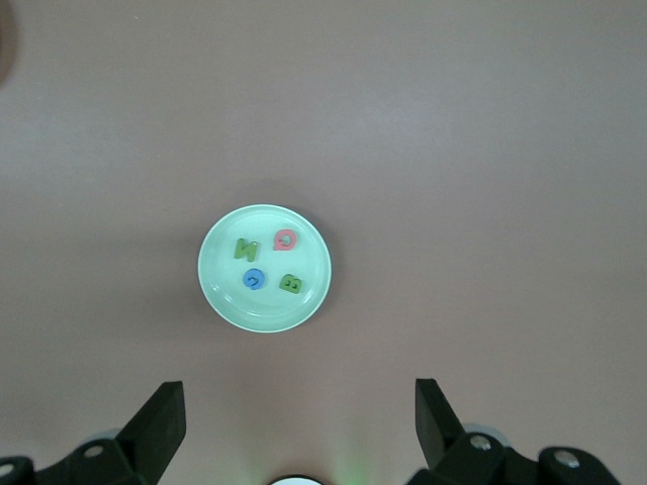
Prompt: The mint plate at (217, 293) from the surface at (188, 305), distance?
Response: That's roughly 5.9 centimetres.

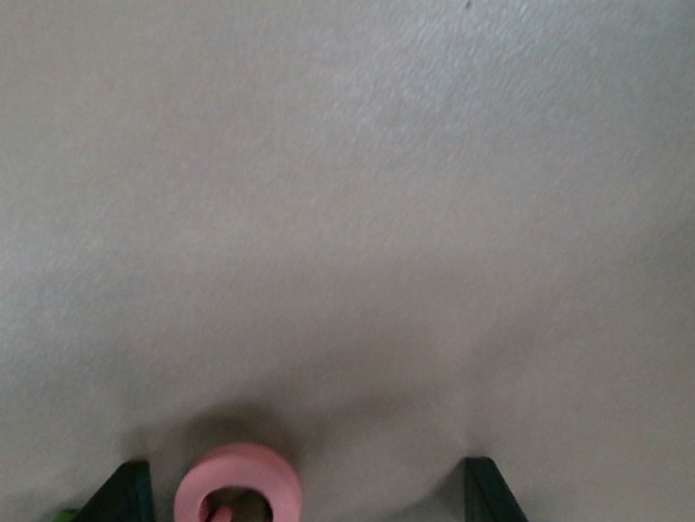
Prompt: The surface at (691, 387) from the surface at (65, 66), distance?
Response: That's roughly 17.7 centimetres.

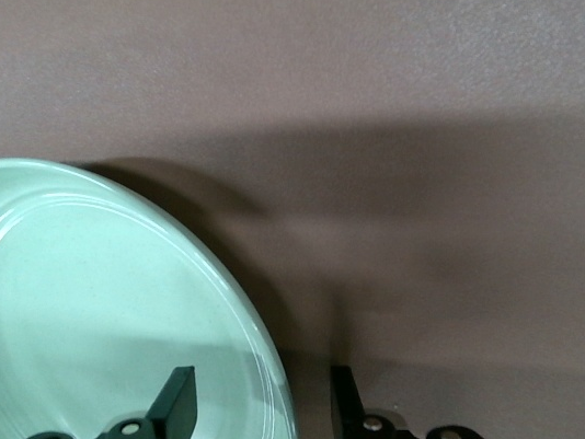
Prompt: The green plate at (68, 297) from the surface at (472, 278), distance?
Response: That's roughly 16.4 centimetres.

